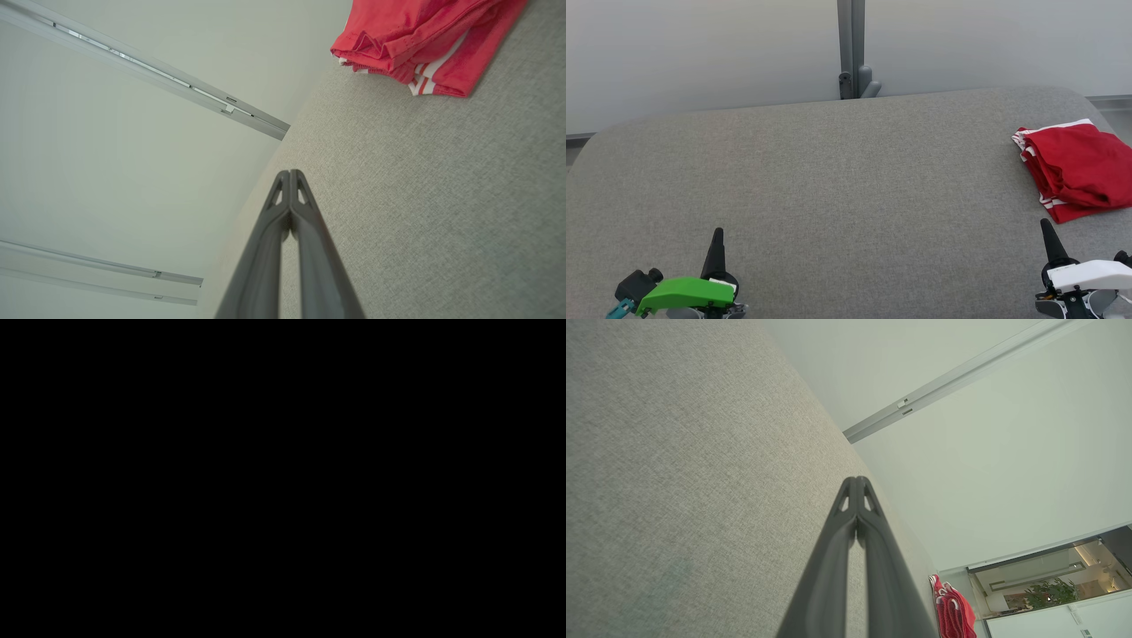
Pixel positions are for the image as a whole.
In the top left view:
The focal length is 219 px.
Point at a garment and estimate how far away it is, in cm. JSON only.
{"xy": [423, 40], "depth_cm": 15.6}
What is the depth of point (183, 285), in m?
1.222
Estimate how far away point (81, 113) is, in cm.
70.1
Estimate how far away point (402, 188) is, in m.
0.184
